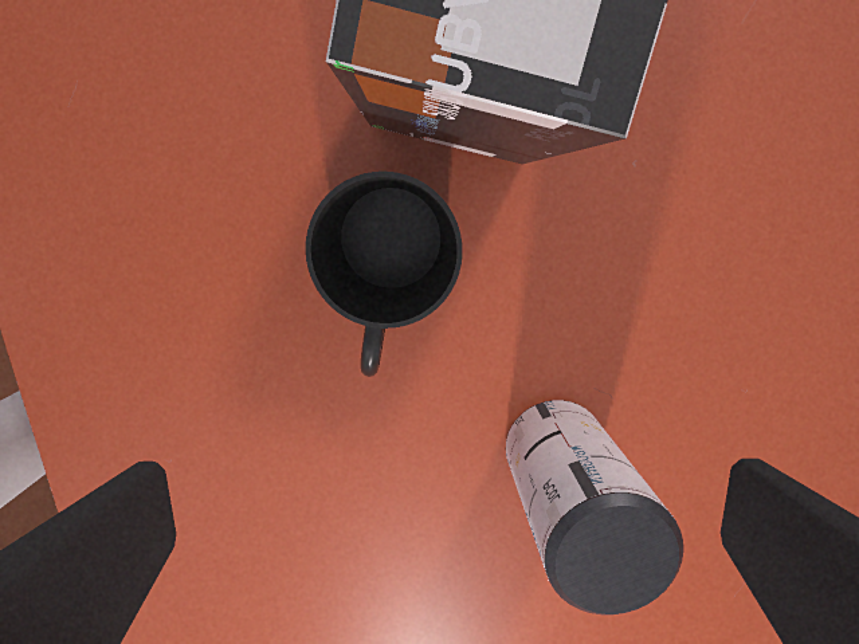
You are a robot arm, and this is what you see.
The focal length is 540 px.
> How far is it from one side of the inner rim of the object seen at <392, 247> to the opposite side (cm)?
approx. 7 cm
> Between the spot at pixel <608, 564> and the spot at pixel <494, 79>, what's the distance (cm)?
approx. 22 cm
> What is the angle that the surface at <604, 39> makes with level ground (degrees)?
approx. 0 deg
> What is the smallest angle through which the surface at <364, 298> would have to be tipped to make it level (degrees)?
approx. 86 deg
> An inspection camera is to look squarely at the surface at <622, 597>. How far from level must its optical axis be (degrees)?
approx. 90 deg
